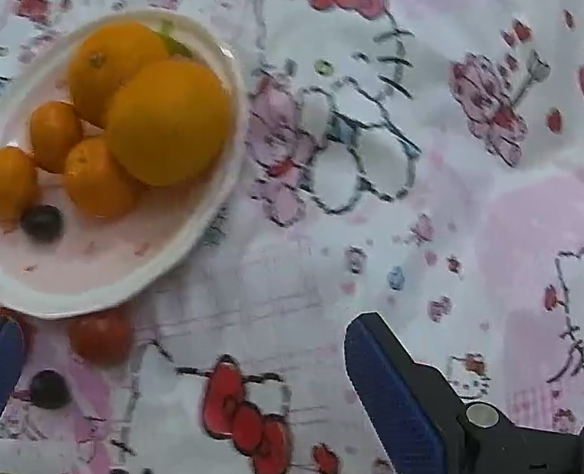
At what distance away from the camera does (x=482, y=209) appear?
19.2cm

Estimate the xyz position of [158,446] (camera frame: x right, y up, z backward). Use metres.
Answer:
(-0.058, -0.100, -0.200)

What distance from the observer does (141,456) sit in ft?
0.659

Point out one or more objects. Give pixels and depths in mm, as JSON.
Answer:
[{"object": "tomato", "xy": [101, 335], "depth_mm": 207}, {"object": "plate", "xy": [80, 283], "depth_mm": 230}, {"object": "dark grape", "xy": [50, 388], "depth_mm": 218}]

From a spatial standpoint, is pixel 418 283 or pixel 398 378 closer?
pixel 398 378

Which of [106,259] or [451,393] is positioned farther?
[106,259]

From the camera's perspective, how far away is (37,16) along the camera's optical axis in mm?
312

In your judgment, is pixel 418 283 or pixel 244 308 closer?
pixel 418 283

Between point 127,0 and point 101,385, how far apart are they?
0.804 feet

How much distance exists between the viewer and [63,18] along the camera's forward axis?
299 mm

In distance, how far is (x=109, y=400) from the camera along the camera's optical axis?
21.8 cm

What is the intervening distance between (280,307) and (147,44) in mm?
156

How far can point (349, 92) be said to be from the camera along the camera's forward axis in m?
0.211

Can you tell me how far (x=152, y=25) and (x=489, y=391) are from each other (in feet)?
0.870

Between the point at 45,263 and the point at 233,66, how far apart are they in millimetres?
153

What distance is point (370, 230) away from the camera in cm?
19.3

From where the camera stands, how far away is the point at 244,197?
22.2 centimetres

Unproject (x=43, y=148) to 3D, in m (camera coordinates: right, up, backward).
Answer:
(-0.141, 0.050, -0.241)
